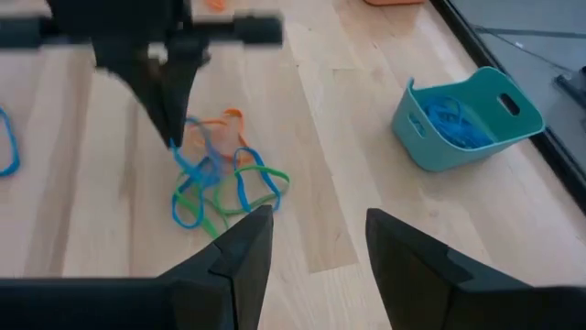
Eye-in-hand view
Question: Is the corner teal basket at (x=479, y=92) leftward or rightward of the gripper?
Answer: For the corner teal basket at (x=479, y=92), it's right.

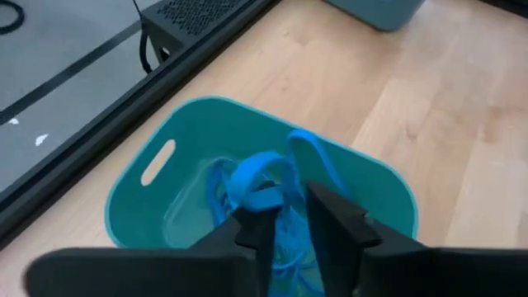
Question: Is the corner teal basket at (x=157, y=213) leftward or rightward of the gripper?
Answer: For the corner teal basket at (x=157, y=213), it's left.

